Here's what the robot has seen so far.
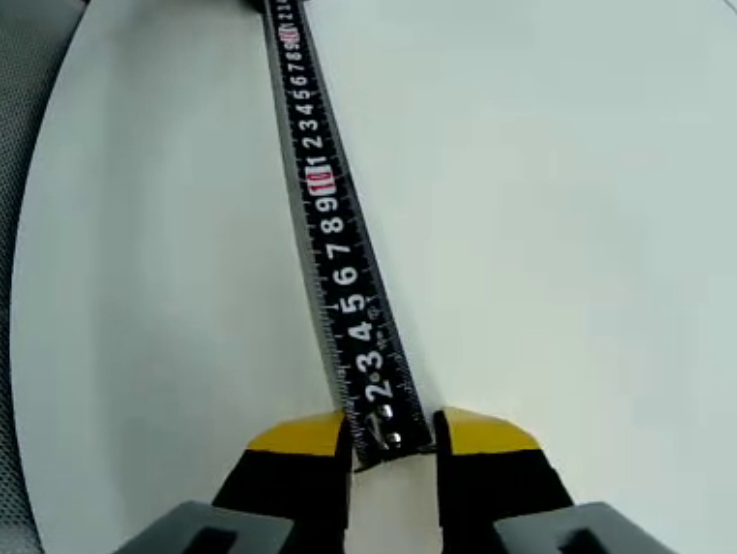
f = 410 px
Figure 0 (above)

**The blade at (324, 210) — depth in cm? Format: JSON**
{"estimate_cm": 14.8}

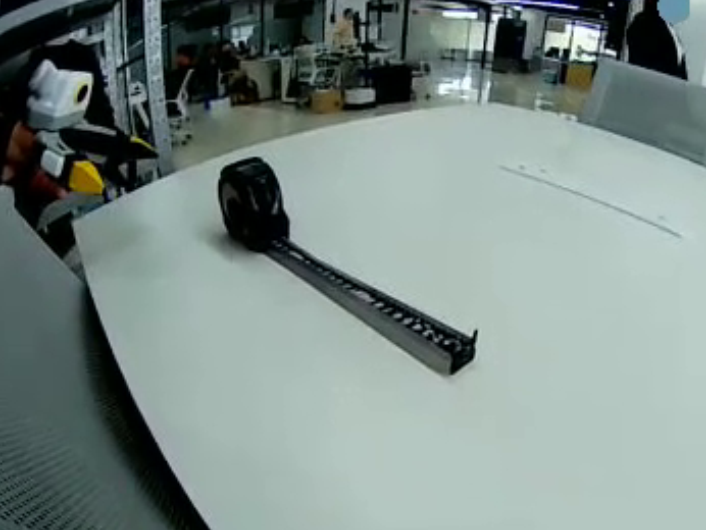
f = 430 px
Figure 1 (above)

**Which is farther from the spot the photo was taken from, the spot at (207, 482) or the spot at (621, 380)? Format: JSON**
{"estimate": "spot at (621, 380)"}

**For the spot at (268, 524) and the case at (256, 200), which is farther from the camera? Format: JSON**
{"estimate": "case at (256, 200)"}

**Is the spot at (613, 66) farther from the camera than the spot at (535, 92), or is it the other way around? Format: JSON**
{"estimate": "spot at (535, 92)"}

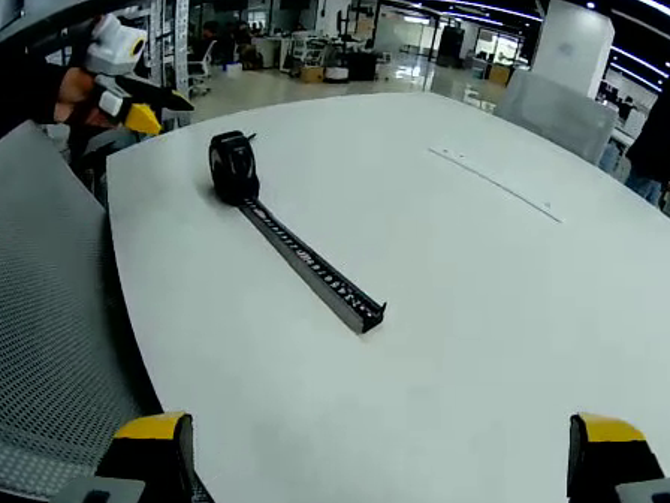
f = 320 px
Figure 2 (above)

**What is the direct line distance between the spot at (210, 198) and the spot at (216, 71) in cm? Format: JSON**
{"estimate_cm": 566.0}

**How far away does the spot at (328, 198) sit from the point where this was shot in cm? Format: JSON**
{"estimate_cm": 44.3}

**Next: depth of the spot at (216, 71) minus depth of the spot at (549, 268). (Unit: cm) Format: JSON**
{"estimate_cm": 434.6}

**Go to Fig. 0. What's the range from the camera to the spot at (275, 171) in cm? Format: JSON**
{"estimate_cm": 17.1}

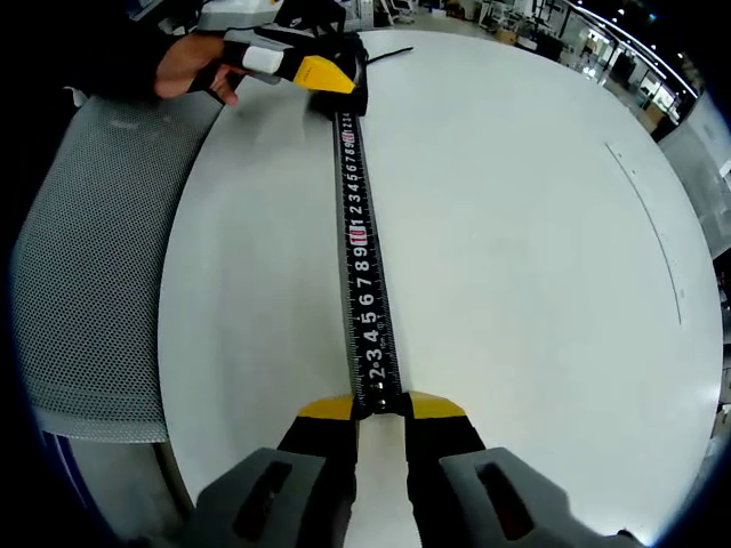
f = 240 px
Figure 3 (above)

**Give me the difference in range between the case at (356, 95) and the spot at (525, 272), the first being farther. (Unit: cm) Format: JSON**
{"estimate_cm": 2.7}

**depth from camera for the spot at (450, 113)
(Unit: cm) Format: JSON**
{"estimate_cm": 20.3}

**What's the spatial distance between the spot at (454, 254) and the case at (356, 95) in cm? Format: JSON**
{"estimate_cm": 16.9}

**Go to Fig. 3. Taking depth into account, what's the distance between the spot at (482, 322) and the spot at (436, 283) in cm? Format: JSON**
{"estimate_cm": 3.8}

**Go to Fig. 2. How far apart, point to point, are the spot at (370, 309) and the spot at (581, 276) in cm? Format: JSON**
{"estimate_cm": 32.8}

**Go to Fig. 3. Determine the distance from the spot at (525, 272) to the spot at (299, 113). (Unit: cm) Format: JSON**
{"estimate_cm": 26.8}

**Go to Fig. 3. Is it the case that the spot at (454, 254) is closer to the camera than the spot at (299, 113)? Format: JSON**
{"estimate": true}

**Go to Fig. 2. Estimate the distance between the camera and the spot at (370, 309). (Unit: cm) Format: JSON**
{"estimate_cm": 27.0}

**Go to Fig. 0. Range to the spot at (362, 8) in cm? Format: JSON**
{"estimate_cm": 20.6}

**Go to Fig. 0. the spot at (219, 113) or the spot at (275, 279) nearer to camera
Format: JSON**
{"estimate": "spot at (275, 279)"}

